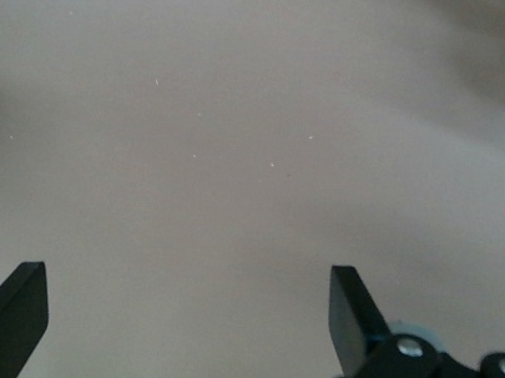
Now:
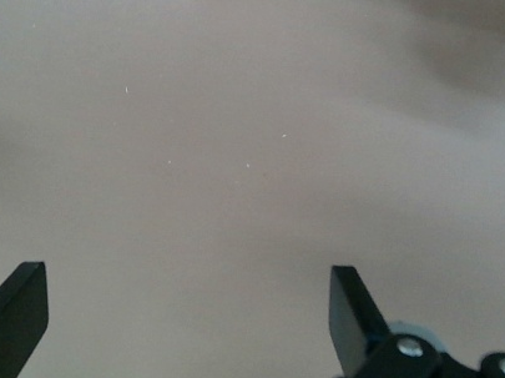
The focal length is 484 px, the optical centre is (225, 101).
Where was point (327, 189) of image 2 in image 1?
[350, 194]
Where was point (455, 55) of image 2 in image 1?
[490, 67]
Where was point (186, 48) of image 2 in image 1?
[218, 43]
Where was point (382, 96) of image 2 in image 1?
[412, 104]
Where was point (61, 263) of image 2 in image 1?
[80, 250]
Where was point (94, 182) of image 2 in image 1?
[118, 171]
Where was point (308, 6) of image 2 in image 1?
[343, 10]
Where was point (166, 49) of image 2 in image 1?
[199, 43]
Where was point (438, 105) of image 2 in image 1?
[469, 117]
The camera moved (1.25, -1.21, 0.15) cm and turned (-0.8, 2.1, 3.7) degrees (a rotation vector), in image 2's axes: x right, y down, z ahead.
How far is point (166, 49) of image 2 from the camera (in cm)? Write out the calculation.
In image 1: (199, 43)
Lens distortion: small
Without the rotation = (199, 43) rotated by (0.8, -2.1, -3.7) degrees = (177, 38)
Disparity in x = 177 - 166 = 11 px
Pixels from centre = 177 - 225 = -48 px
Depth = (focal length * move right - pixels from centre * move ahead) / disparity = (484 * 1.25 - (-48) * 0.15) / 11 = (605 - (-7.2)) / 11 = 612.2 / 11 = 55.7 cm
